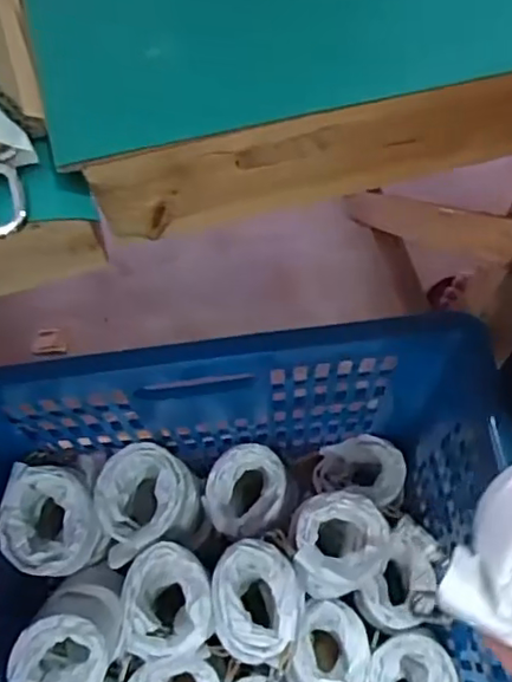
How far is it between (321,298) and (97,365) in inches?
20.77

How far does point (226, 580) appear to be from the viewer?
0.684m

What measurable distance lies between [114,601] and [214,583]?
4.38 inches

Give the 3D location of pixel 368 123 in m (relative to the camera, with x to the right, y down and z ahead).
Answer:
(0.045, -0.087, 0.276)

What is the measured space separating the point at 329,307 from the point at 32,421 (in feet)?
1.678

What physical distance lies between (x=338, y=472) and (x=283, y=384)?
24.5 cm

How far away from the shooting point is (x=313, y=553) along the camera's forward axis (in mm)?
701

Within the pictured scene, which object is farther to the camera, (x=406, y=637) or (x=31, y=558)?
(x=406, y=637)

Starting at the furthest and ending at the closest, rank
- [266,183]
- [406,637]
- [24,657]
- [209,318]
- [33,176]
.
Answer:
[209,318]
[406,637]
[24,657]
[266,183]
[33,176]

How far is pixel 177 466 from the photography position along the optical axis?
29.20 inches

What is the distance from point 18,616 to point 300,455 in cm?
35.5

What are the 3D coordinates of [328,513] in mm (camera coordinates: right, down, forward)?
(74, 177, 709)

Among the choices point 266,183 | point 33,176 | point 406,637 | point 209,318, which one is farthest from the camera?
point 209,318

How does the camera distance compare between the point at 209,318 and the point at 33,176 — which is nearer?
the point at 33,176

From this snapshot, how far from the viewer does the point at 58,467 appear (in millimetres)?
730

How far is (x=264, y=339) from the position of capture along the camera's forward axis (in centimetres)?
56.2

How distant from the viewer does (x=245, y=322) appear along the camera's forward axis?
1.032 metres

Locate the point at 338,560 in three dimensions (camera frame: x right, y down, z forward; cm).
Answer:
(8.4, 22.3, 69.9)

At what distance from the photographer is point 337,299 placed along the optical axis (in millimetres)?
1026

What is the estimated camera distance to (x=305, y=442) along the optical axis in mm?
826

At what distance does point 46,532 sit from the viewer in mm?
750

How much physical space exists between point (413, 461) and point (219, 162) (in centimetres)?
61.0

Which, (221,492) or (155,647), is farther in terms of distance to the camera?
(221,492)
